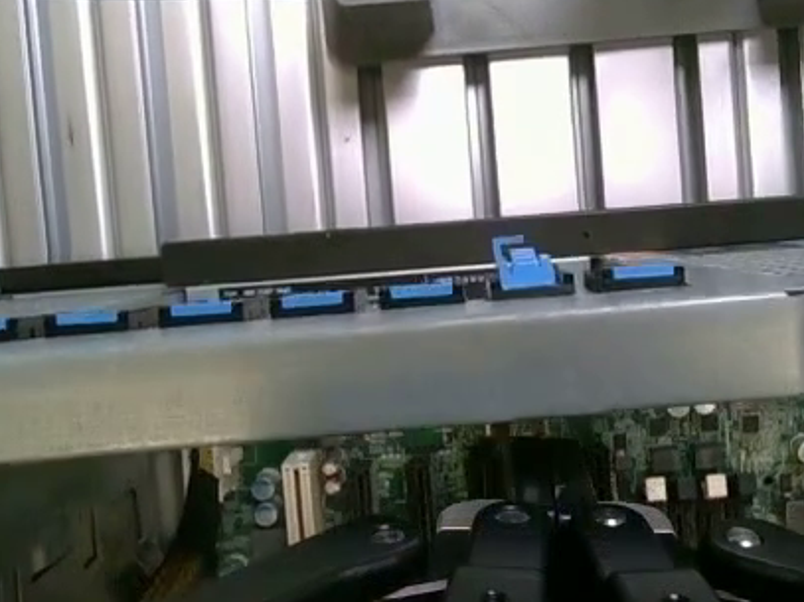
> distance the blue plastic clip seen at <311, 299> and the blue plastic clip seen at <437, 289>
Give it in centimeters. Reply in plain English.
The Euclidean distance from the blue plastic clip seen at <311, 299> to the blue plastic clip seen at <437, 289> measures 2.3 centimeters.
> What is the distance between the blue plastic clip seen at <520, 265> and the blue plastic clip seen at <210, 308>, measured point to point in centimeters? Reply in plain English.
The Euclidean distance from the blue plastic clip seen at <520, 265> to the blue plastic clip seen at <210, 308> measures 5.9 centimeters.
